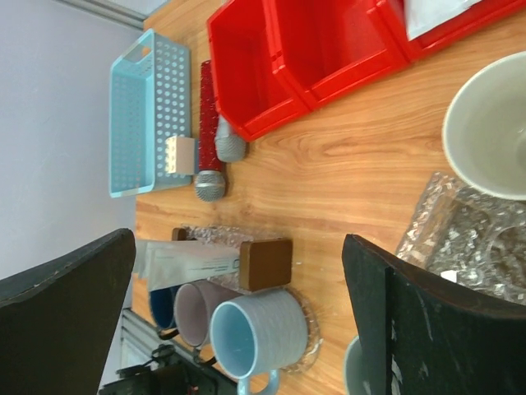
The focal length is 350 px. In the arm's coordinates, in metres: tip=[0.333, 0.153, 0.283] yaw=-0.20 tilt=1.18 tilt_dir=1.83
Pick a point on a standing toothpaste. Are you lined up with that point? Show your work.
Standing toothpaste: pixel (190, 262)
Where the gripper would land if lowered vertically: (407, 233)
Offset right in the picture ≈ -0.252 m
Offset up in the picture ≈ -0.035 m
Picture right, in the arm's axes = (cos(yaw), sin(yaw)) = (cos(-0.20), sin(-0.20)) = (0.980, -0.199)
Picture up, in the arm's axes = (-sin(yaw), cos(yaw)) = (0.199, 0.980)
Move = offset right × picture right + offset up × picture up = -0.252 × (0.980, -0.199) + (-0.035) × (0.199, 0.980) = (-0.254, 0.016) m
Goal = tip + move = (0.333, 0.153) + (-0.254, 0.016) = (0.079, 0.169) m
Length of the move = √((-0.254)² + 0.016²) = 0.255 m
Lined up (within 0.02 m)? 0.255 ≥ 0.02, so no
